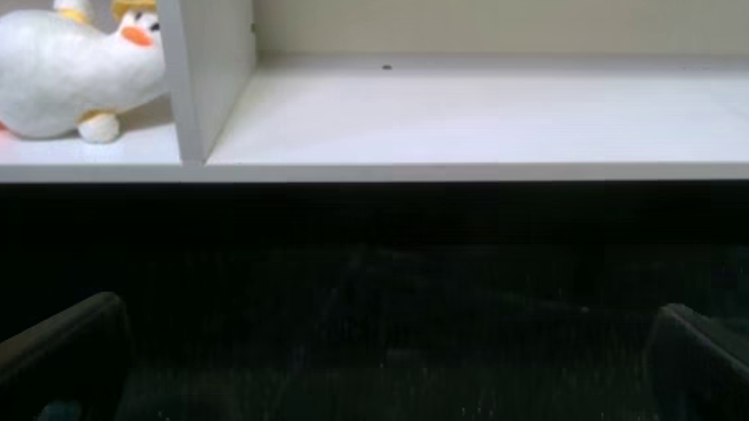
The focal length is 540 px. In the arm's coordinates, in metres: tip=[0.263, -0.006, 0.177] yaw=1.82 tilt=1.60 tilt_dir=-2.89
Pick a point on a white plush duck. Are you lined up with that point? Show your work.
White plush duck: pixel (72, 70)
Going straight down, the gripper lands: below the image
Error right in the image ≈ -0.186 m
Error up in the image ≈ 0.214 m
Image right, in the arm's axes = (cos(yaw), sin(yaw)) = (cos(1.82), sin(1.82)) = (-0.247, 0.969)
Image up, in the arm's axes = (-sin(yaw), cos(yaw)) = (-0.969, -0.247)
Move = error right · image right + error up · image up = -0.186 · (-0.247, 0.969) + 0.214 · (-0.969, -0.247) = (-0.161, -0.233) m
Target = tip + move = (0.263, -0.006) + (-0.161, -0.233) = (0.102, -0.239) m
Length of the move = √((-0.161)² + (-0.233)²) = 0.283 m
Lined up (within 0.02 m)? 0.283 ≥ 0.02, so no
